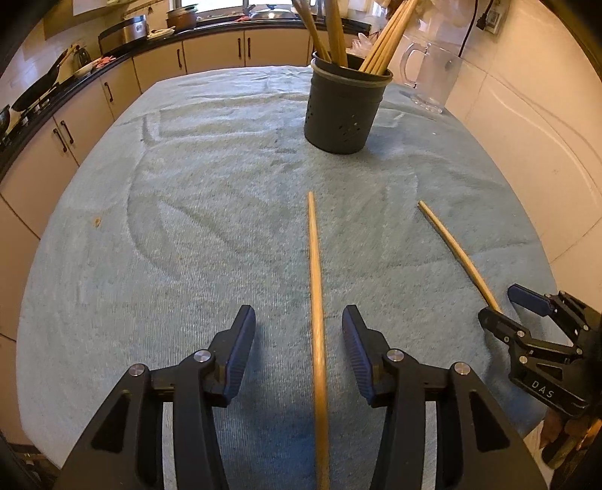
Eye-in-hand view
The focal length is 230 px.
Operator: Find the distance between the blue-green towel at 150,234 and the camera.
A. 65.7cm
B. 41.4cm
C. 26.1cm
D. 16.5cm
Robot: D. 16.5cm
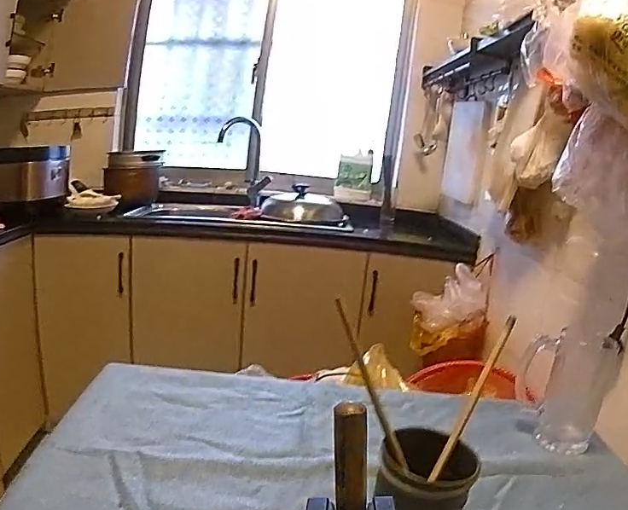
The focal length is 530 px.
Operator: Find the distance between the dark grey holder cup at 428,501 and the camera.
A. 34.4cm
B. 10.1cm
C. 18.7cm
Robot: A. 34.4cm
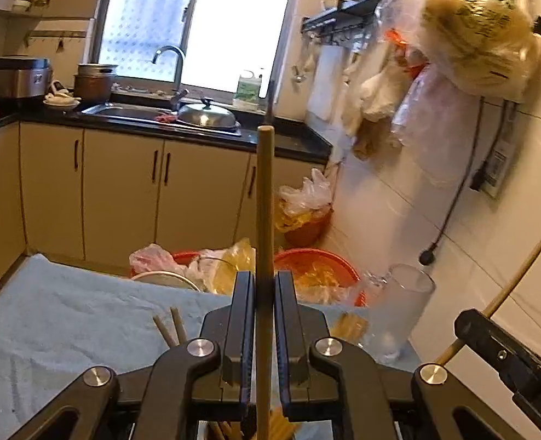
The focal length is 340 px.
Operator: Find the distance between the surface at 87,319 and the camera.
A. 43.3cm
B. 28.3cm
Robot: A. 43.3cm
